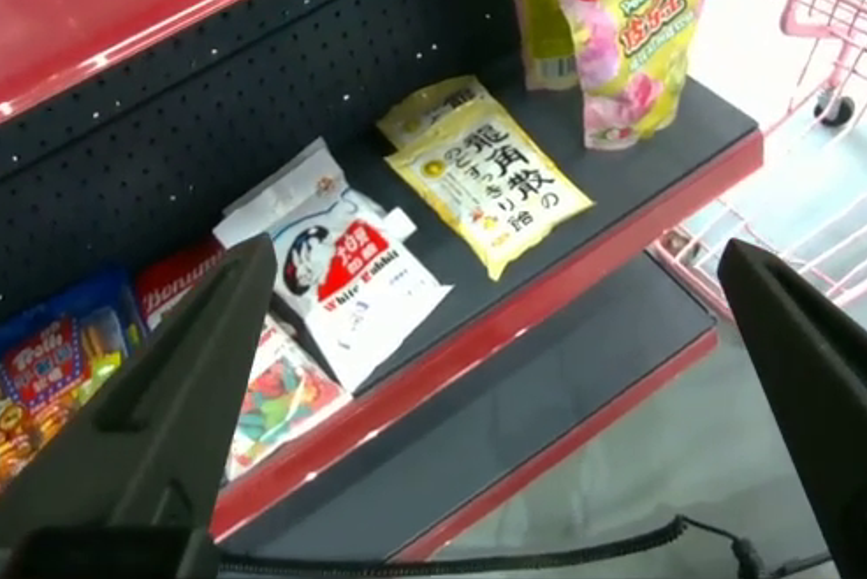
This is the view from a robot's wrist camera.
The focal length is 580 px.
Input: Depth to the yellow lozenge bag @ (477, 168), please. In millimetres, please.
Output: 613
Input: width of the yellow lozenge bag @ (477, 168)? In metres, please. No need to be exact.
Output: 0.13
